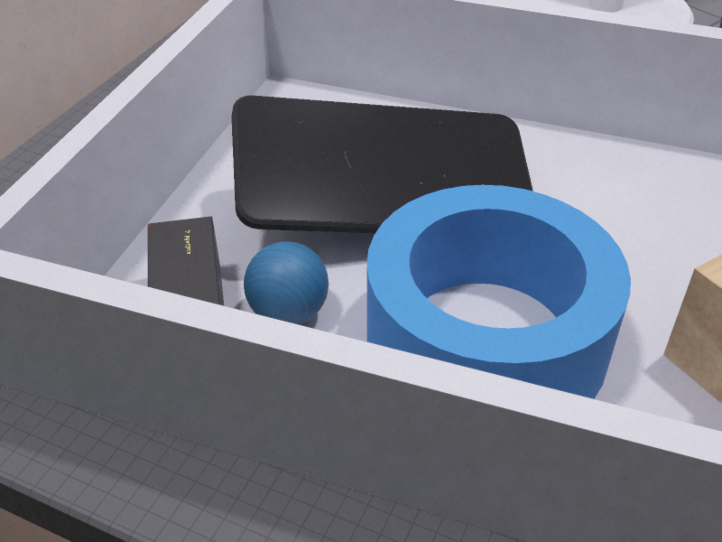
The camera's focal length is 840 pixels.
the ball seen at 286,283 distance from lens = 37.5 cm
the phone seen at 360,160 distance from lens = 43.6 cm
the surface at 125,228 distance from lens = 43.9 cm
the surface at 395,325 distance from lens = 34.0 cm
